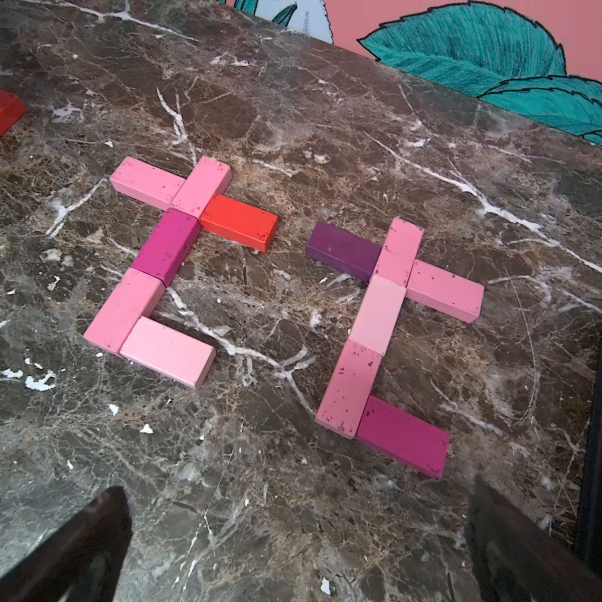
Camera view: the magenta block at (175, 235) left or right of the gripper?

The answer is left.

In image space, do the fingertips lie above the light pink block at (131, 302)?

No.

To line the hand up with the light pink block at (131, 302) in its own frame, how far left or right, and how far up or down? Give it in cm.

Go 12.6 centimetres left and 2.1 centimetres down.

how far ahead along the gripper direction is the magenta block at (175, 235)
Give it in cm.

It's 21.2 centimetres.

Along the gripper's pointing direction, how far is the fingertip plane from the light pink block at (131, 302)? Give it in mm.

166 millimetres from the fingertips.

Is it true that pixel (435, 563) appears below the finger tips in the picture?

Yes.

